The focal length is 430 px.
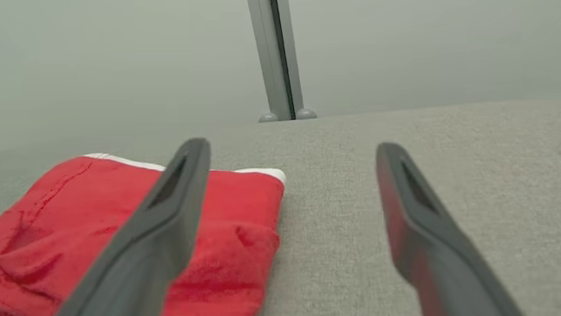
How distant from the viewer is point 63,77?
0.799 meters

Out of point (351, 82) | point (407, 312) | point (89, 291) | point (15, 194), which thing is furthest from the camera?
point (351, 82)

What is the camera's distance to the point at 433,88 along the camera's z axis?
706 millimetres

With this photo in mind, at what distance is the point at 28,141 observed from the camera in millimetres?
894

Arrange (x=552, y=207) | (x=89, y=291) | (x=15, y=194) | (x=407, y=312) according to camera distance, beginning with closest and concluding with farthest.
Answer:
1. (x=89, y=291)
2. (x=407, y=312)
3. (x=552, y=207)
4. (x=15, y=194)

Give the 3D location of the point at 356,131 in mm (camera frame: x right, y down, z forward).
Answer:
(76, -27, 418)

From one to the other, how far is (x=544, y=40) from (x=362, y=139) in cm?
44.9

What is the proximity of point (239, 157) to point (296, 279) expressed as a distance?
6.52 inches

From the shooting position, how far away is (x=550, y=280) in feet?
0.756

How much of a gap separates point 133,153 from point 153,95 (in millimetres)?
359

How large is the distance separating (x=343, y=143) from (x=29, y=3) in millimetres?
653

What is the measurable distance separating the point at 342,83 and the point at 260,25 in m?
0.172

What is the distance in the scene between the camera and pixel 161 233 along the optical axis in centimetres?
7.9

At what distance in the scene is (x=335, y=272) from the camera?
258 millimetres

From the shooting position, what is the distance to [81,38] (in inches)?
29.65

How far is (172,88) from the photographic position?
0.777 metres

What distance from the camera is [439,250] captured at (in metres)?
0.076

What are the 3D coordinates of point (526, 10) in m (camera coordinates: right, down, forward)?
(0.378, -0.226, 0.618)

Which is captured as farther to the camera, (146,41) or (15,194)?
(146,41)

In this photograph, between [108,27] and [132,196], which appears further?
[108,27]

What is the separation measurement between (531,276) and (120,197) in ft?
0.819

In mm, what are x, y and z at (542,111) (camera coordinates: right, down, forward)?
(253, -45, 394)

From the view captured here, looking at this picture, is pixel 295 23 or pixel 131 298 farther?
pixel 295 23
